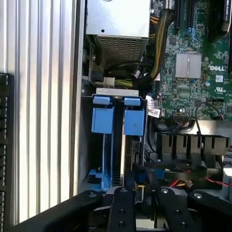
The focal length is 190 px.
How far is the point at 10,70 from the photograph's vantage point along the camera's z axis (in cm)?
36.5

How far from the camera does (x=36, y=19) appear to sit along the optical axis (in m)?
0.361

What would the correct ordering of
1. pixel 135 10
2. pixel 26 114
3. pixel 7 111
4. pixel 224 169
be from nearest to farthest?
pixel 135 10
pixel 224 169
pixel 7 111
pixel 26 114

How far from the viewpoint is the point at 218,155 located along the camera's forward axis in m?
0.262

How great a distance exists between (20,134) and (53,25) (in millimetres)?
215

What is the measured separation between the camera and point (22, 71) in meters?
0.365

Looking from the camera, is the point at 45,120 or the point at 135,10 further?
the point at 45,120

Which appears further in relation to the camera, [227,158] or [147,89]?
[227,158]

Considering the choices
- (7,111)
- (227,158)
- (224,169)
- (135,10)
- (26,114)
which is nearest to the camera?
(135,10)

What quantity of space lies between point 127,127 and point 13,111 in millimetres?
261

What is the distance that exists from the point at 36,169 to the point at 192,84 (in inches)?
13.07

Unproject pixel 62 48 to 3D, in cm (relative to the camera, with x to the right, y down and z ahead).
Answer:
(-9.9, -12.8, 36.3)

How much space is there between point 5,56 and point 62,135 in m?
0.182

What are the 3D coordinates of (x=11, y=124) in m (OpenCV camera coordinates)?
(-0.193, 0.017, 0.359)

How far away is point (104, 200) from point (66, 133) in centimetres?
28.4

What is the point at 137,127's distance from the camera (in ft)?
0.657

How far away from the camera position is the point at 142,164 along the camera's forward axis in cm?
20.8

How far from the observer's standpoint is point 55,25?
1.186 feet

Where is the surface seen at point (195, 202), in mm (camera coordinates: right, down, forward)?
(40, 44, 93)

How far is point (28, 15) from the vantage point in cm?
36.1

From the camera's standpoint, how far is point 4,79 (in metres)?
0.338

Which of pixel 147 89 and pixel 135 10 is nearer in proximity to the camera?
pixel 135 10

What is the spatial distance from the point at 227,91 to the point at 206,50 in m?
0.084
